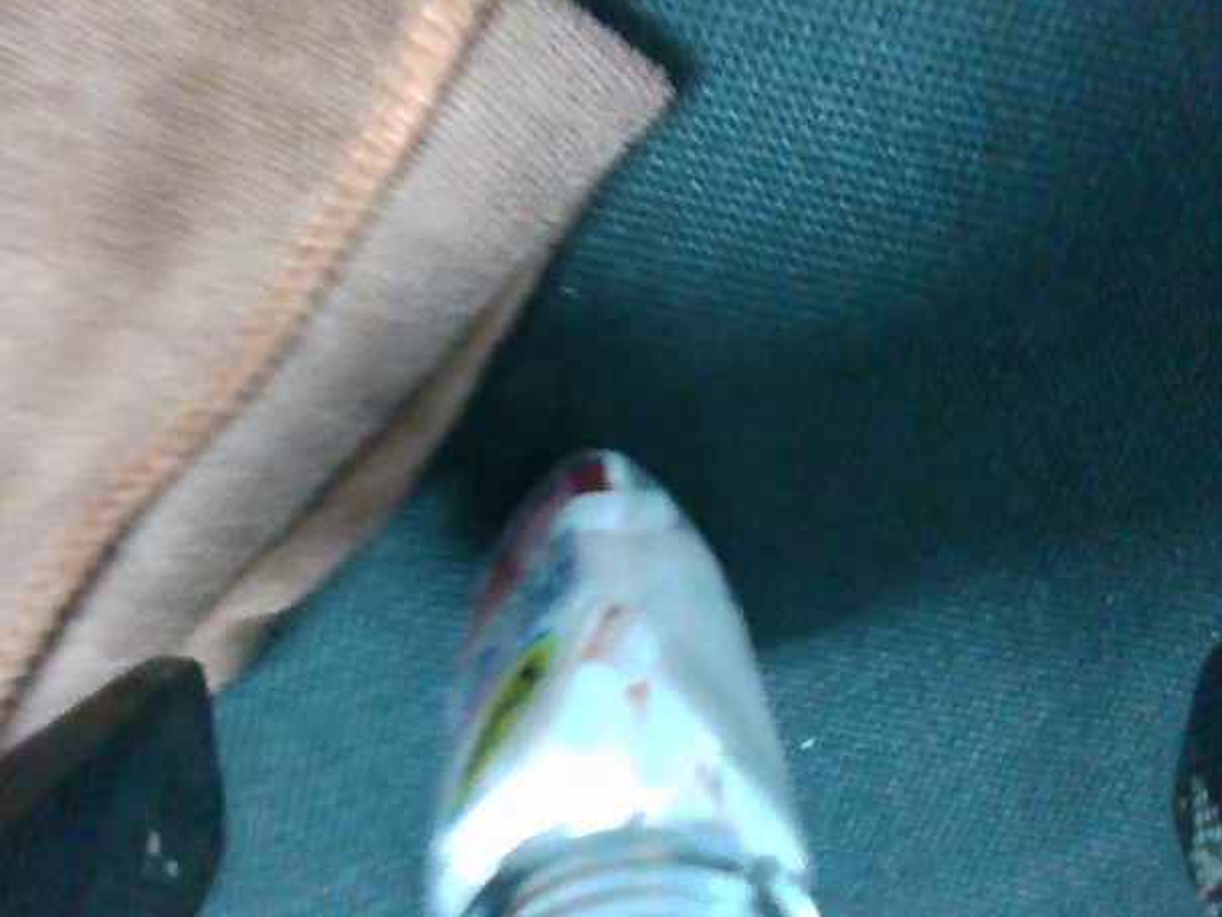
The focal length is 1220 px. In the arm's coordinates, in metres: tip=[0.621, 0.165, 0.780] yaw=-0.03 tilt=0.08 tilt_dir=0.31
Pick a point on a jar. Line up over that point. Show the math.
Jar: at (608, 716)
Spot straight below the gripper: (690, 738)
Offset right in the picture ≈ -0.008 m
Offset up in the picture ≈ 0.007 m
Picture right, in the arm's axes = (cos(yaw), sin(yaw)) = (cos(-0.03), sin(-0.03)) = (1.000, -0.030)
Picture up, in the arm's axes = (-sin(yaw), cos(yaw)) = (0.030, 1.000)
Move = offset right * picture right + offset up * picture up = -0.008 * (1.000, -0.030) + 0.007 * (0.030, 1.000) = (-0.008, 0.007) m
Target = tip + move = (0.621, 0.165) + (-0.008, 0.007) = (0.613, 0.172) m
Length of the move = sqrt((-0.008)^2 + 0.007^2) = 0.011 m
Lined up to begin with (within 0.02 m)? 0.011 < 0.02, so yes
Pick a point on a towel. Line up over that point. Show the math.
Towel: at (205, 251)
Spot straight below the gripper: (690, 738)
Offset right in the picture ≈ -0.047 m
Offset up in the picture ≈ 0.045 m
Picture right, in the arm's axes = (cos(yaw), sin(yaw)) = (cos(-0.03), sin(-0.03)) = (1.000, -0.030)
Picture up, in the arm's axes = (-sin(yaw), cos(yaw)) = (0.030, 1.000)
Move = offset right * picture right + offset up * picture up = -0.047 * (1.000, -0.030) + 0.045 * (0.030, 1.000) = (-0.046, 0.046) m
Target = tip + move = (0.621, 0.165) + (-0.046, 0.046) = (0.575, 0.211) m
Length of the move = sqrt((-0.046)^2 + 0.046^2) = 0.065 m
Lined up to begin with (within 0.02 m)? 0.065 >= 0.02, so no
